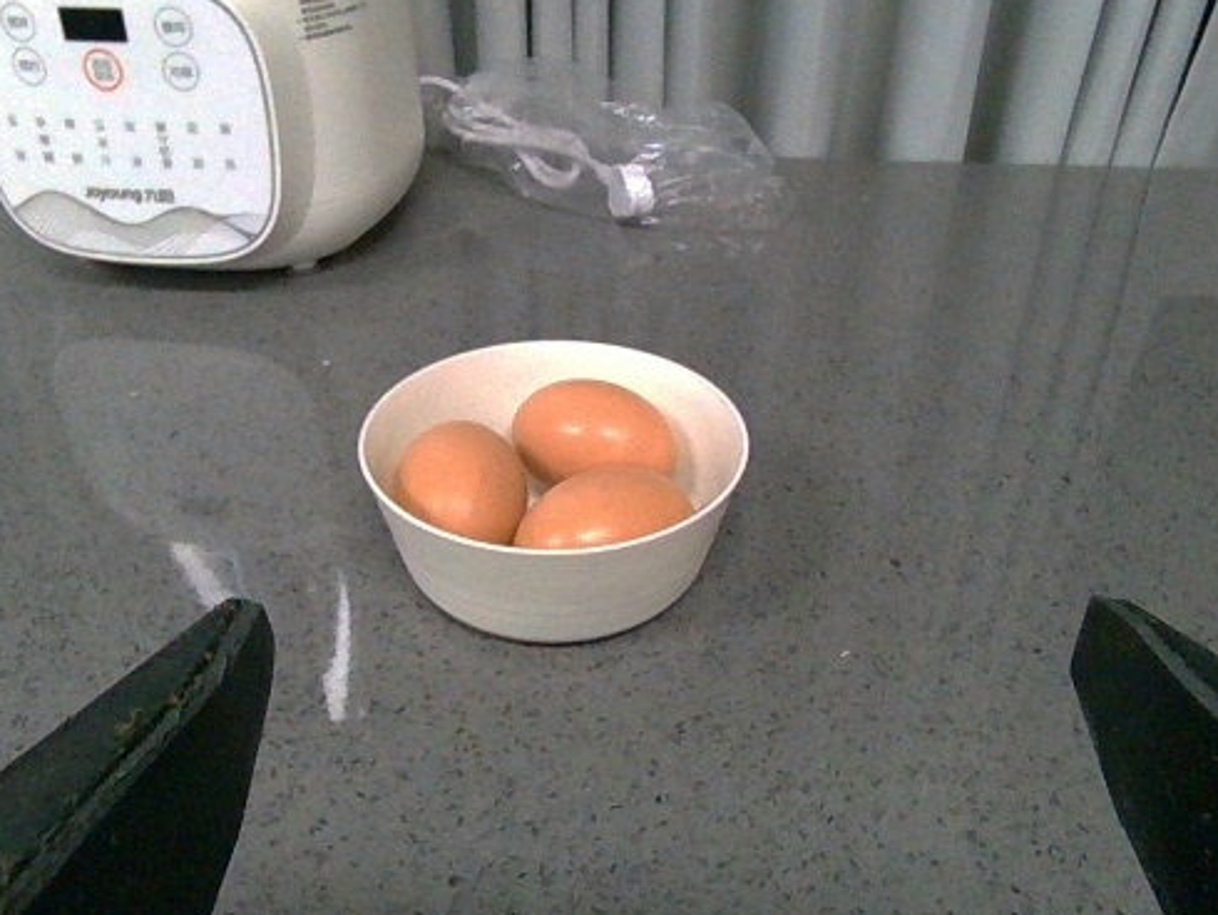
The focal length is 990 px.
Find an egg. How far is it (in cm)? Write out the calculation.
Location: (602, 505)
Opposite edges: (519, 522), (683, 490)
Apparent size = sqrt((683 - 519)**2 + (522 - 490)**2) = 167 px
True size ~ 4.9 cm
Distance from the camera = focal length * true size / apparent size = 990 * 4.9 / 167 = 29.0 cm
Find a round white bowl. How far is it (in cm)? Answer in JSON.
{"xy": [513, 593], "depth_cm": 27.0}
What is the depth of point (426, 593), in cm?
29.9
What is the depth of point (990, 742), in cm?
26.2
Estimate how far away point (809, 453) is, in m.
0.382
